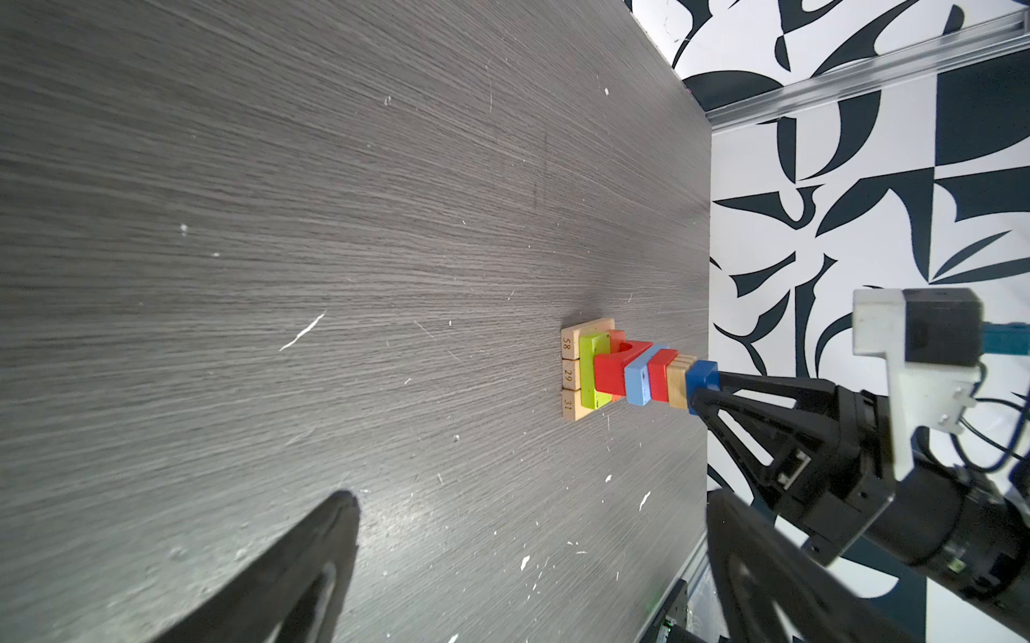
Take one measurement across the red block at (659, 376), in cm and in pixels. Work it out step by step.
Real size ~ 3.9 cm
Edges: (654, 400), (665, 349)
Size in pixels = sqrt((665 - 654)**2 + (400 - 349)**2) = 52 px
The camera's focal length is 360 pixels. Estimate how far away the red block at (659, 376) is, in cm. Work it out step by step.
Distance = focal length * real size / size in pixels = 360 * 3.9 / 52 = 27.0 cm
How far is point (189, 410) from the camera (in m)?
0.14
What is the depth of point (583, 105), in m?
0.34
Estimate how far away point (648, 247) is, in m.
0.47
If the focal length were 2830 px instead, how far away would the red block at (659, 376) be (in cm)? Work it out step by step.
Distance = focal length * real size / size in pixels = 2830 * 3.9 / 52 = 212.2 cm
